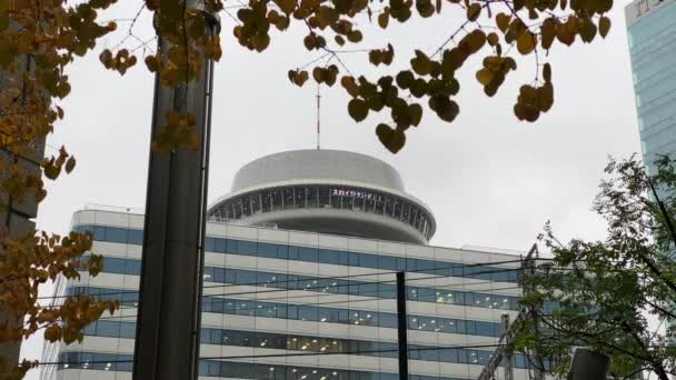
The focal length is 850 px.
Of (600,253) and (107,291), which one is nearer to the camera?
(600,253)

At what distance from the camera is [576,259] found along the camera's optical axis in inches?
614

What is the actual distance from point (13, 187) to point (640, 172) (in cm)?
1216

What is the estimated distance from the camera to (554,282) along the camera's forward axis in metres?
15.7

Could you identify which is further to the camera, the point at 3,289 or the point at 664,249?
the point at 664,249

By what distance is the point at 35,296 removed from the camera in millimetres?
6281

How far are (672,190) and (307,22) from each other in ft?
43.4

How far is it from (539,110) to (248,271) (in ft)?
238

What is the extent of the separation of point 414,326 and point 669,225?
214 ft

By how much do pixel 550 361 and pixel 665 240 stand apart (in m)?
2.99

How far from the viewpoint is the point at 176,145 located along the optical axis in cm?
381

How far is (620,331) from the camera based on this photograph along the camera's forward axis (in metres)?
14.3

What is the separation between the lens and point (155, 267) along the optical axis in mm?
6434

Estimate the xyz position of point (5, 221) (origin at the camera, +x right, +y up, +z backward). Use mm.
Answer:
(-3443, -328, -8820)

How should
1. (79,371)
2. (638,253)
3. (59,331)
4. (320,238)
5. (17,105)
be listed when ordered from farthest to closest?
1. (320,238)
2. (79,371)
3. (638,253)
4. (17,105)
5. (59,331)

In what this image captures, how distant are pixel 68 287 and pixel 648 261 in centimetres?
6360

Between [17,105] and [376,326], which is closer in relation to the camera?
[17,105]

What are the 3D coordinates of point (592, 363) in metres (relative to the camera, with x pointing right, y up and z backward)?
(1.81, -1.24, -6.08)

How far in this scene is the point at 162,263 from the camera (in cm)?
641

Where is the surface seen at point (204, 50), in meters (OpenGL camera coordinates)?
(-0.81, 0.84, -5.16)

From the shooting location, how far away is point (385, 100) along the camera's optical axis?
348 centimetres

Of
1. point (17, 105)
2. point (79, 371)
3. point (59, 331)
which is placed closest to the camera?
point (59, 331)

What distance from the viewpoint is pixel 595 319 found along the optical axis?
14617 millimetres
